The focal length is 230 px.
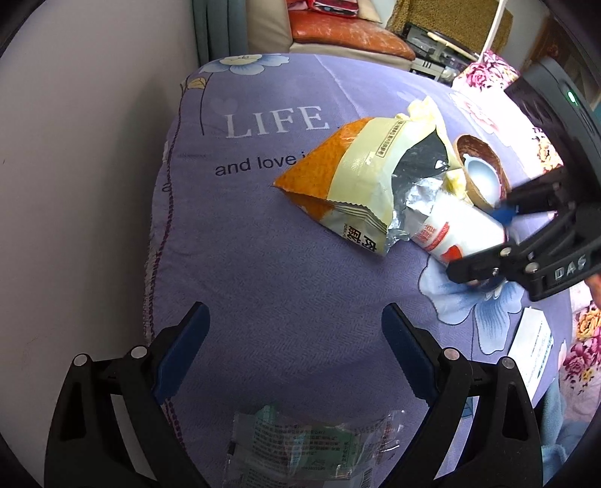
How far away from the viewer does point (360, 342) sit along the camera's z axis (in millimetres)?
133

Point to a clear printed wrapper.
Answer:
(312,447)

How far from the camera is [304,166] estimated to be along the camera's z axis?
0.480 ft

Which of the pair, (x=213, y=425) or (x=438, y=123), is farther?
(x=438, y=123)

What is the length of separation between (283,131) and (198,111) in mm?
97

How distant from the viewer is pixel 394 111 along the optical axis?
0.238m

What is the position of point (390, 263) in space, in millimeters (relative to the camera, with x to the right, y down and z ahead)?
(70, 14, 157)

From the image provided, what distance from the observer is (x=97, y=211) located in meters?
0.161

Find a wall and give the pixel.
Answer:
[75, 188]

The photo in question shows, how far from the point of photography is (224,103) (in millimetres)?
210

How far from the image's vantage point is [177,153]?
0.578ft

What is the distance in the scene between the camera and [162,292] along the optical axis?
0.129m

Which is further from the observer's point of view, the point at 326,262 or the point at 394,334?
the point at 326,262

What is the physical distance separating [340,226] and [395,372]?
4.18 inches

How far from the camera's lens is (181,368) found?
7.4 centimetres

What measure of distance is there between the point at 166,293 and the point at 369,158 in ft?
0.489

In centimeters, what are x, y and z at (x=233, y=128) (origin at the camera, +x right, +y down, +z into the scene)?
(-5.8, -11.1, 19.6)

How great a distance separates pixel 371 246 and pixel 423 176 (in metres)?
0.055

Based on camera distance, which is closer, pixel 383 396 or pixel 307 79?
pixel 383 396
